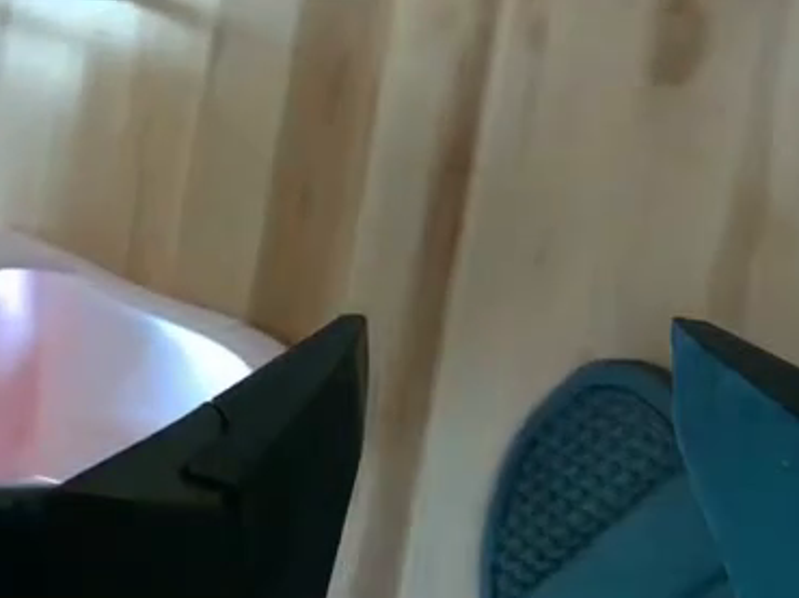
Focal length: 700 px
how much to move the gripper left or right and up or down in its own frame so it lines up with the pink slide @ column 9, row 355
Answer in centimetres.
left by 23.7 / down by 11.9
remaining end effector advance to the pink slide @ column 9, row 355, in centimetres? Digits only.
20.3
